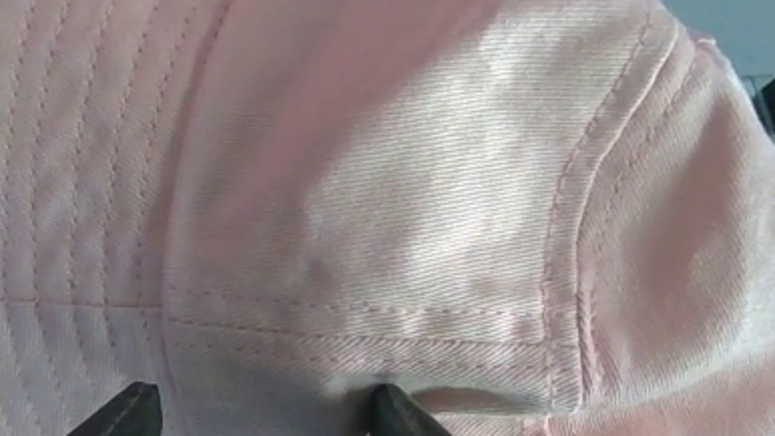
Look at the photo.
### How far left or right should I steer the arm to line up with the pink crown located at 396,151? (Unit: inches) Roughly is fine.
Should be 1 in to the right.

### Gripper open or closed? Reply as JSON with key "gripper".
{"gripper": "open"}

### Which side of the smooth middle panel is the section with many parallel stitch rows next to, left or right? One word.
Left

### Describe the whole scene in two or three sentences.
A pale pink stitched fabric item, which looks like a hat, fills nearly the whole view. It has close rows of stitching on the left and smoother seamed panels to the right. Two dark gripper tips show at the bottom edge, and a bit of grey-blue background is visible at the top right.

